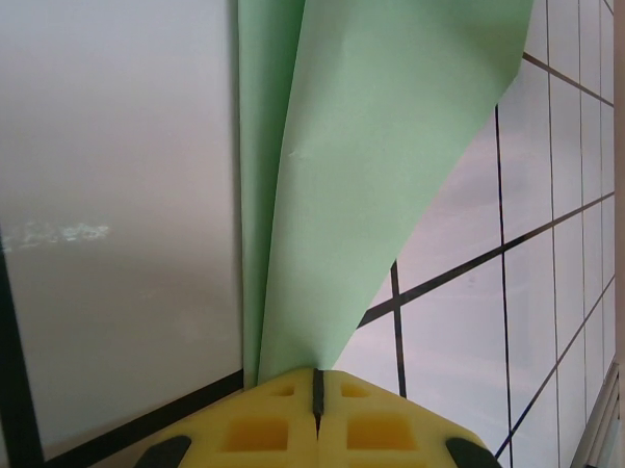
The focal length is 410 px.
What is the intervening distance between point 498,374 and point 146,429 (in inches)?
7.09

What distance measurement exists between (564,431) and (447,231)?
0.833 ft

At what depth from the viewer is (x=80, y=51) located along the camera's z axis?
6.4cm

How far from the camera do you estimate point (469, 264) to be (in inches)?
6.81

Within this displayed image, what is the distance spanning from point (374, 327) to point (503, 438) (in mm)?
139

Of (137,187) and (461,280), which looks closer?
(137,187)

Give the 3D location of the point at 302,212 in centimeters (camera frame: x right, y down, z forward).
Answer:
(-0.2, -0.5, 8.9)

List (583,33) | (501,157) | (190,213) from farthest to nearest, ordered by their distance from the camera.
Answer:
(583,33)
(501,157)
(190,213)

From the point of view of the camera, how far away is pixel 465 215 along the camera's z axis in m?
0.170

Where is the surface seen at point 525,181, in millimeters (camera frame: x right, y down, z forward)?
(120, -30, 231)

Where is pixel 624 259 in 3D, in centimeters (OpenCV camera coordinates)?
(39.0, 3.2, 50.9)

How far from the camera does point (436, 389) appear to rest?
15.2 centimetres

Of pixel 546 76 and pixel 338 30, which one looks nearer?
pixel 338 30

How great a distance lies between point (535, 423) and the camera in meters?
0.248

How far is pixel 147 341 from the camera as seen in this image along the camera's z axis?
0.071 m

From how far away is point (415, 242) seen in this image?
140 mm

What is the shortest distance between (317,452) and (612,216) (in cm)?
54.6

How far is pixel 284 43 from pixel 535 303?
22.7 centimetres

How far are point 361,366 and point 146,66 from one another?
0.092 m

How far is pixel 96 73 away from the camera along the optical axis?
0.066m

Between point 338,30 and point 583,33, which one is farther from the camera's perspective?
point 583,33

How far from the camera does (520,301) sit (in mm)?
224

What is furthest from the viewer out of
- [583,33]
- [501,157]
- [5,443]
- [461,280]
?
[583,33]
